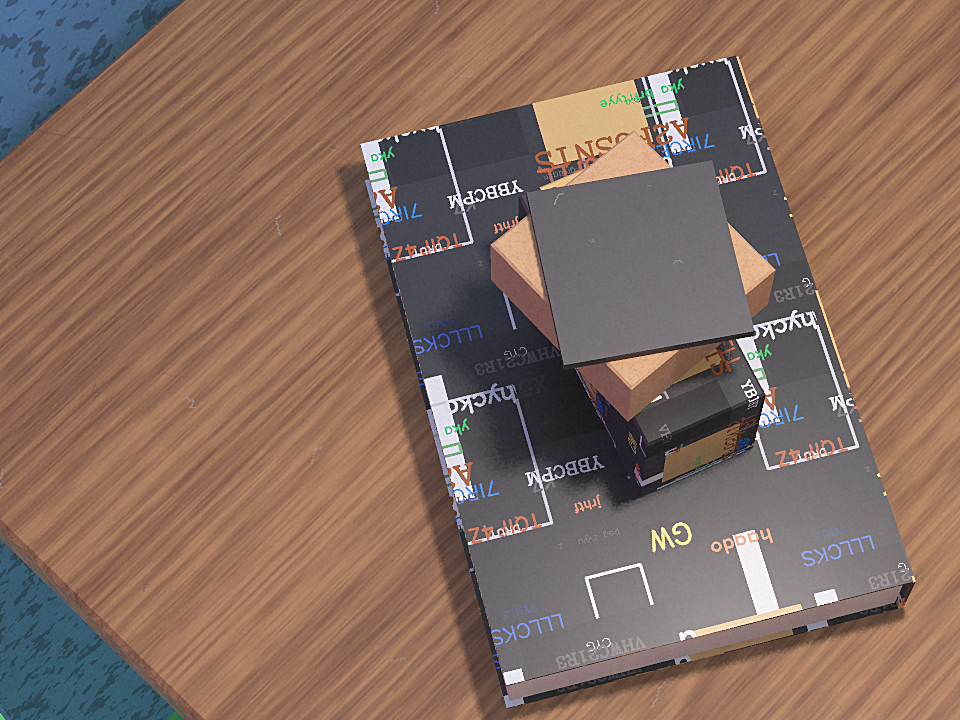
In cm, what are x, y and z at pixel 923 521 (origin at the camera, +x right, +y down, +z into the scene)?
(14.6, 5.3, 84.5)

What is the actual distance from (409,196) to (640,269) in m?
0.124

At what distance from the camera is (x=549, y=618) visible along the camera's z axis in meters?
0.805

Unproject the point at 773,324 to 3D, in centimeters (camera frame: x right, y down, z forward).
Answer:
(9.6, -1.2, 84.2)

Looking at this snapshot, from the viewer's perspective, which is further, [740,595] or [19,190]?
[19,190]

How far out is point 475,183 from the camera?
863 millimetres

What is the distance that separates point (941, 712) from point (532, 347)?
0.176 meters

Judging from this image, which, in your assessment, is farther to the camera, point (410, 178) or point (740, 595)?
point (410, 178)

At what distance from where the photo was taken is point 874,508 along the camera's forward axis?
0.817 m

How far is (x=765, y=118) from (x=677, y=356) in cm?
16.9

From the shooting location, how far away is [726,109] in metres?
0.872

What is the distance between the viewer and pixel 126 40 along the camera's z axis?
105.9cm

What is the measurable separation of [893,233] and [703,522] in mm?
138

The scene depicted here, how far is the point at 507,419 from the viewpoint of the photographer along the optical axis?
83.0 centimetres

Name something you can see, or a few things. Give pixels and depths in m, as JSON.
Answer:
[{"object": "book", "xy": [546, 448], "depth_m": 0.826}]

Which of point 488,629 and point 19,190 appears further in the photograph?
point 19,190

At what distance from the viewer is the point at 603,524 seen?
32.14 inches

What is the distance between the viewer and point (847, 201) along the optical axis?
0.890m
